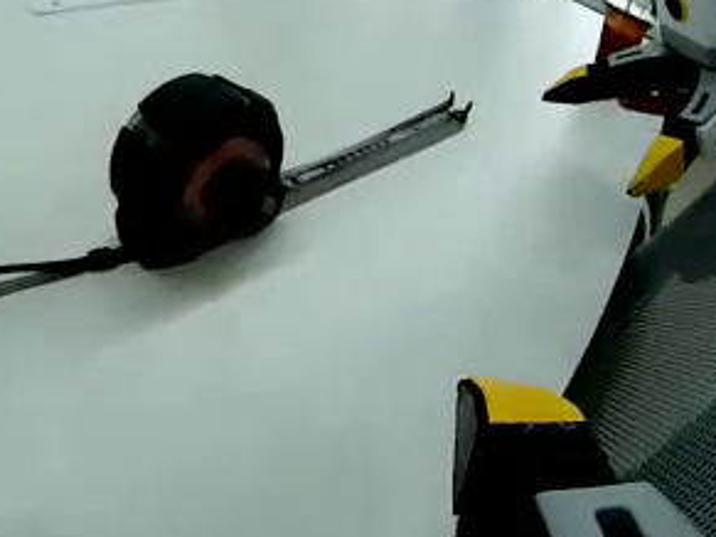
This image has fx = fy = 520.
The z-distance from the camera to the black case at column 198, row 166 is 205 millimetres.
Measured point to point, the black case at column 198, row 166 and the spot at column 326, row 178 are 131 millimetres apart.
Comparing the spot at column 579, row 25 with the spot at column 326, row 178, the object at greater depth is the spot at column 579, row 25.
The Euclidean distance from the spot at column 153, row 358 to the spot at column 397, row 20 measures 652 millimetres.
